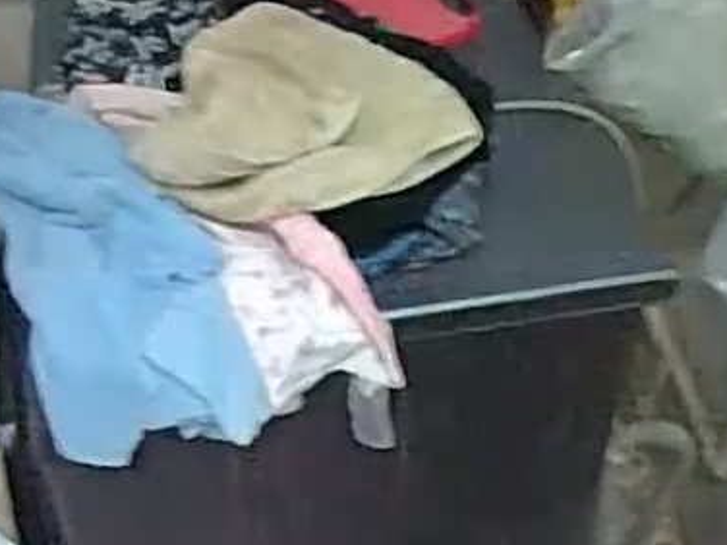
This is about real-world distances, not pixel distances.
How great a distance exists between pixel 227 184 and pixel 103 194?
0.110 meters

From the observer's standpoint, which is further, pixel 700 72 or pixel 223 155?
pixel 700 72

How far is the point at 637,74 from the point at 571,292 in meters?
0.334

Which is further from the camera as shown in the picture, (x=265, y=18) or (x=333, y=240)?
(x=265, y=18)

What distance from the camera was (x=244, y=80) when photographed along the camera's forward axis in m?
1.009

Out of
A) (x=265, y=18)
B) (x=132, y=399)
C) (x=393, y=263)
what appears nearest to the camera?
(x=132, y=399)

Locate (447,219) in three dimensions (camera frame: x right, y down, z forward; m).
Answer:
(0.071, -0.045, 0.953)

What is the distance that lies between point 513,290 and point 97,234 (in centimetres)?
35.1

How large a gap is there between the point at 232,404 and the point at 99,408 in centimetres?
10.1

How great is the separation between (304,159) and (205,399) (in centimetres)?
21.1

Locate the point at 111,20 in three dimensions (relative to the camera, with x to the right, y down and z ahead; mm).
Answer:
(-261, -261, 1164)

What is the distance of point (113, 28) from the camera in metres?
1.150

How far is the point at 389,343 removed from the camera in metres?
0.918

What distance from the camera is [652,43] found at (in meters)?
1.170

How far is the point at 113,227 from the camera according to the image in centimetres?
92.5

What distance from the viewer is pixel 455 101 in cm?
96.3

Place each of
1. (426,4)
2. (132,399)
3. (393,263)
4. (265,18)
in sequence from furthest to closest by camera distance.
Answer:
(426,4)
(265,18)
(393,263)
(132,399)

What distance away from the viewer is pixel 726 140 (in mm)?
1236

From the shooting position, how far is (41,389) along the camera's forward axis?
873 mm

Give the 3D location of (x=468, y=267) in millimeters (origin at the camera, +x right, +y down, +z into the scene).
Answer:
(92, -4, 981)

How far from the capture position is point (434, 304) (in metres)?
0.936

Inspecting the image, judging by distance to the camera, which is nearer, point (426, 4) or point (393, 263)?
point (393, 263)

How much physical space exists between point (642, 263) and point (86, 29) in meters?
0.613
